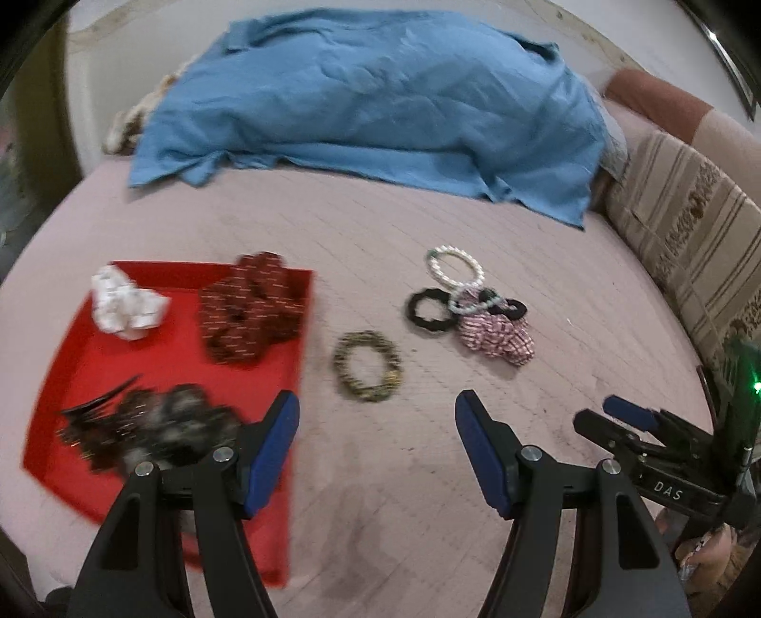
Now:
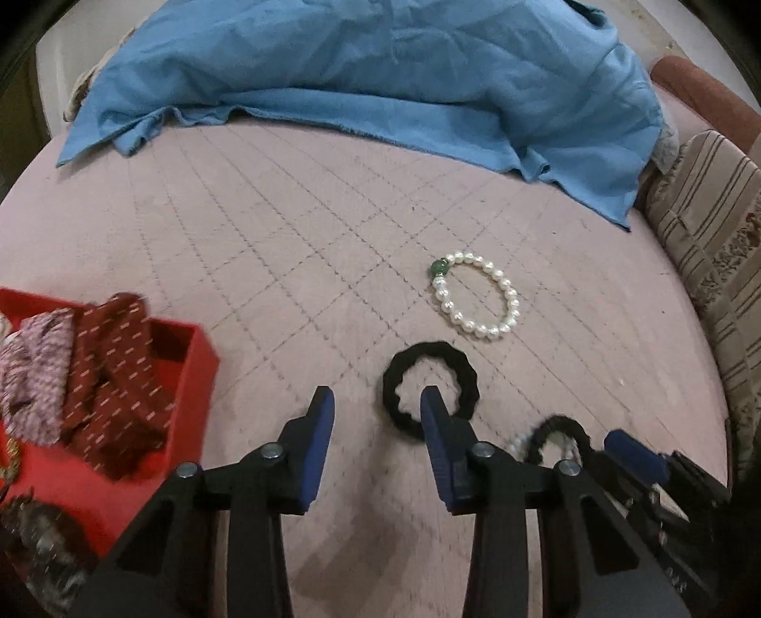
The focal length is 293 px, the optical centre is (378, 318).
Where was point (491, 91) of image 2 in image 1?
[463, 138]
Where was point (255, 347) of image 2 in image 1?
[334, 293]
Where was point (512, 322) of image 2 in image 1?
[480, 282]
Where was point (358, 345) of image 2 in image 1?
[390, 291]
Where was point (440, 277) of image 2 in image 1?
[433, 259]
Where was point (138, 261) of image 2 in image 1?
[239, 252]
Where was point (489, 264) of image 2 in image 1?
[464, 253]
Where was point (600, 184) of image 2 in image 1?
[556, 196]
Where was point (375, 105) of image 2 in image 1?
[382, 155]
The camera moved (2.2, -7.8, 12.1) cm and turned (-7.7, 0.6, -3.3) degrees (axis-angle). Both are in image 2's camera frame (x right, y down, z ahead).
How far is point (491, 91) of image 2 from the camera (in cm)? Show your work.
In image 1: (463, 138)
Lens distortion: too large to triangulate
Depth by eye ≈ 26.6 cm
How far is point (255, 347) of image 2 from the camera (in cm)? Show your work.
In image 1: (334, 293)
Lens distortion: too large to triangulate
Depth by eye ≈ 14.5 cm
